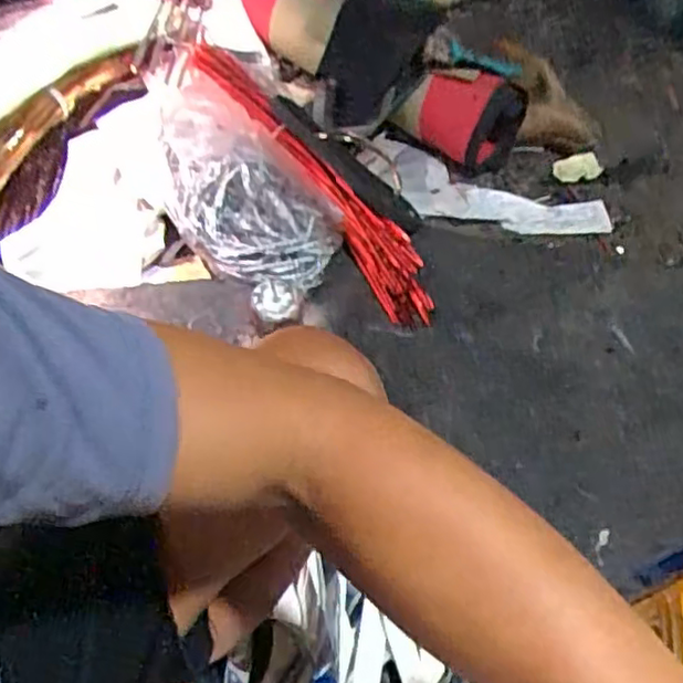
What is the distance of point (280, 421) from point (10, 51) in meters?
1.03

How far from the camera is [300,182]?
97.8cm

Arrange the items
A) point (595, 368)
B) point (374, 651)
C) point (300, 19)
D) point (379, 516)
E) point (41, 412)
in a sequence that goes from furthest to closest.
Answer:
point (300, 19) > point (595, 368) > point (374, 651) > point (379, 516) > point (41, 412)

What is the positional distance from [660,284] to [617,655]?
0.79m

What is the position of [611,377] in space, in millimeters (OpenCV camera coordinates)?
(335, 45, 889)

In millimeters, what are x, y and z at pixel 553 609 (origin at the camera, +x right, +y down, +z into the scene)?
(76, 96, 258)

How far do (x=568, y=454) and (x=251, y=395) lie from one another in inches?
26.85

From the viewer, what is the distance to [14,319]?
0.24 metres

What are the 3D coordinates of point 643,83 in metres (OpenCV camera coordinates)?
(0.489, -0.417, 1.159)

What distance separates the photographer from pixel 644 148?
3.724ft

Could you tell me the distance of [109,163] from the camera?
98.1 centimetres

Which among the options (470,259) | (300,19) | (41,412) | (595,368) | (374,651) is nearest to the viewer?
(41,412)

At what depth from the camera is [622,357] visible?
902 mm

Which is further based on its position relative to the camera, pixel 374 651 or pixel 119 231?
pixel 119 231

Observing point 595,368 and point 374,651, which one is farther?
point 595,368

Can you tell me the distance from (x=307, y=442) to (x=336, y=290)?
2.196 ft

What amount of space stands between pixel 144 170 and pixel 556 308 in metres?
0.57

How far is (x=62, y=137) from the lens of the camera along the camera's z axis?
98.8 centimetres

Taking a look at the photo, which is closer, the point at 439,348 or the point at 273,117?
the point at 439,348

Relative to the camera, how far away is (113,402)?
0.25 meters

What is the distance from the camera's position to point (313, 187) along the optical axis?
38.57 inches

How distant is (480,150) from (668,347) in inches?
15.28

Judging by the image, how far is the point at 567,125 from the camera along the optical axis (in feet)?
3.58
